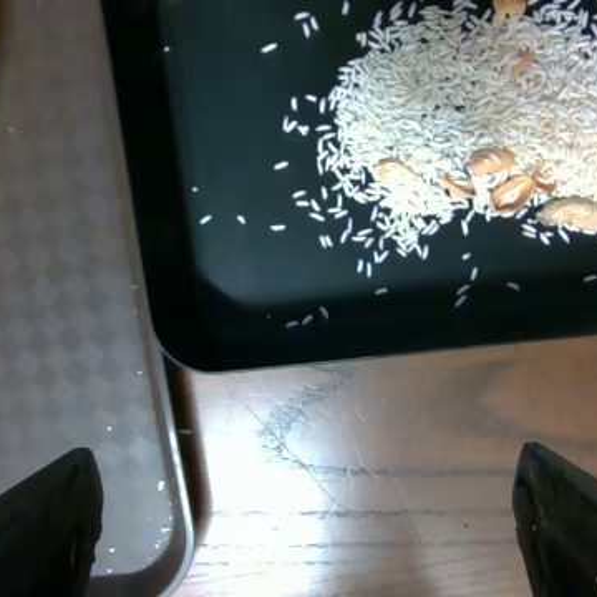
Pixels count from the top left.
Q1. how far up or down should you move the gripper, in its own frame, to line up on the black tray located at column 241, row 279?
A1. Down by 2.9 cm

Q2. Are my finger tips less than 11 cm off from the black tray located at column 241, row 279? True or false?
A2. False

